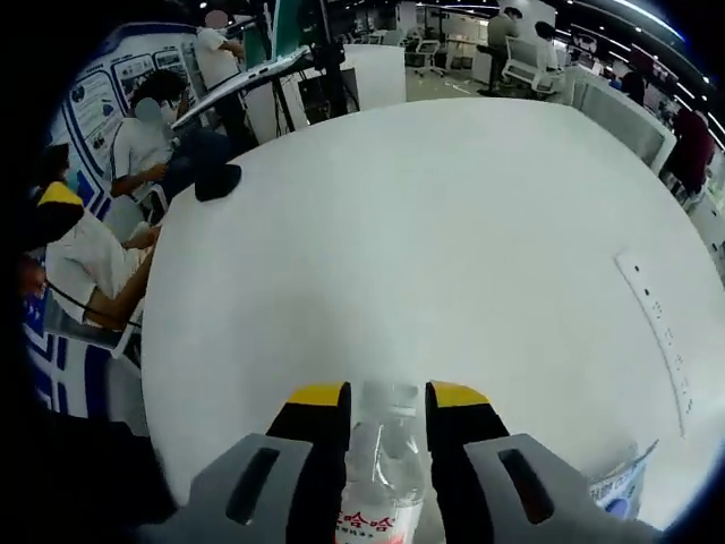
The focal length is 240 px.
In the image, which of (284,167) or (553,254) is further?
(284,167)

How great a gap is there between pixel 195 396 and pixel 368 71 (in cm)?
201.6

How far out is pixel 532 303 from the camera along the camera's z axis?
18.6 centimetres

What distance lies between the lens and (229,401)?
16.2 centimetres

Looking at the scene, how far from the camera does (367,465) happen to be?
135 millimetres

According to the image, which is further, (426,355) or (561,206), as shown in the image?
(561,206)

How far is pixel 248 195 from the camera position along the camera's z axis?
29.8 centimetres

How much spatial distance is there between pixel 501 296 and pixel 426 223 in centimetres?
10.4

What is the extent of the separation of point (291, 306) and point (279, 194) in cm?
17.1

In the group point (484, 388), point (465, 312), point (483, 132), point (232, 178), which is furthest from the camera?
point (483, 132)

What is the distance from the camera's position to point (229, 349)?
7.35 inches

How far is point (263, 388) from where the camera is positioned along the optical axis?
6.65 inches

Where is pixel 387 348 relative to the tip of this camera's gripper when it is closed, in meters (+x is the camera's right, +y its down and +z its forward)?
(-0.007, 0.000, 0.053)

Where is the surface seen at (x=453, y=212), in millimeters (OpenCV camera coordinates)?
(77, -70, 245)

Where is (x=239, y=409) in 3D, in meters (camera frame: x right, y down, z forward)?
(-0.125, 0.115, 0.159)

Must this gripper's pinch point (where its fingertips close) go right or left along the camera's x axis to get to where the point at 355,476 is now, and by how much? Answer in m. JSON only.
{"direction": "left", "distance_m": 0.031}

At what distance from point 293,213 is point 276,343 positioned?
154mm

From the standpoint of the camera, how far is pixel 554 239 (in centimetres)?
21.9

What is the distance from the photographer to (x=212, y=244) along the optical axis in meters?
0.26

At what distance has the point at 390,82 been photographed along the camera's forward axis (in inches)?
56.65

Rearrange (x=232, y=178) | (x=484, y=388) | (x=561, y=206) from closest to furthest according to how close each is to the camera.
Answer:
(x=484, y=388) → (x=561, y=206) → (x=232, y=178)

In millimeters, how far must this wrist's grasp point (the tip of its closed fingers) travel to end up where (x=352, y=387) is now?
59

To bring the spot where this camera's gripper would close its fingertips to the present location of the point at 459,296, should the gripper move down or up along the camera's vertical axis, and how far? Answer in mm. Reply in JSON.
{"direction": "up", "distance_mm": 39}

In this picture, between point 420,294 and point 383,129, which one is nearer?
point 420,294

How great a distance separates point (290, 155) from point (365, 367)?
0.34 m

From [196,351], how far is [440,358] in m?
0.24

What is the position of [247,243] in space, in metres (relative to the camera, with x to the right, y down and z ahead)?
(-0.160, -0.041, 0.249)
